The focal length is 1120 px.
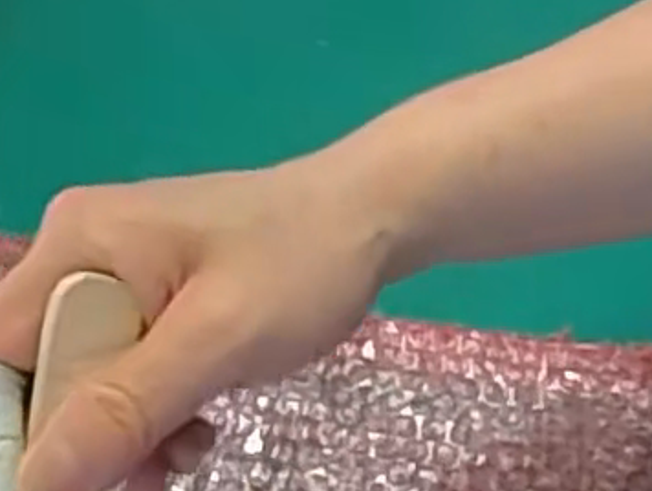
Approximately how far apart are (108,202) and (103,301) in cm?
2.3

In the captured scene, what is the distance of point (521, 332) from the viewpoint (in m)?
0.46

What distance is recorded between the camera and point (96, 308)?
0.26m

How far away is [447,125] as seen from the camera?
0.29 m

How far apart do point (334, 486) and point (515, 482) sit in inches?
2.70

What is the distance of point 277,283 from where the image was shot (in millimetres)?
256

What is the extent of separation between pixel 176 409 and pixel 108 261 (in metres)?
0.04

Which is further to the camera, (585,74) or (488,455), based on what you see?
(488,455)

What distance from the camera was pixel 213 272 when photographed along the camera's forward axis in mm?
254

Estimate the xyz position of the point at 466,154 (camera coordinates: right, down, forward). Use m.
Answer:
(0.036, -0.023, 0.287)

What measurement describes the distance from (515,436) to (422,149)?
0.18m

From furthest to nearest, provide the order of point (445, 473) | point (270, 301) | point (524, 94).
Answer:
1. point (445, 473)
2. point (524, 94)
3. point (270, 301)

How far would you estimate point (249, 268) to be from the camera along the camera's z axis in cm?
25.6

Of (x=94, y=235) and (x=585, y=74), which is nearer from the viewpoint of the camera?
(x=94, y=235)

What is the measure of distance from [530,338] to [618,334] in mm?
36

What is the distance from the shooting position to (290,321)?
10.09 inches

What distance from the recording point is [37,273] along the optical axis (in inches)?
10.01

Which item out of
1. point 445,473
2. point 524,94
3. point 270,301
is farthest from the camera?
point 445,473

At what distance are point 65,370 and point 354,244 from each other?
0.07 m

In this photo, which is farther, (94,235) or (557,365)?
(557,365)

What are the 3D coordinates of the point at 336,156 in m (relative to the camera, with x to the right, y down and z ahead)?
(0.003, -0.023, 0.287)

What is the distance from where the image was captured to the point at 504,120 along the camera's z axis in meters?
0.29

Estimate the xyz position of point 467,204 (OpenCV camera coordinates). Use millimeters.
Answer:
(37, -11, 287)
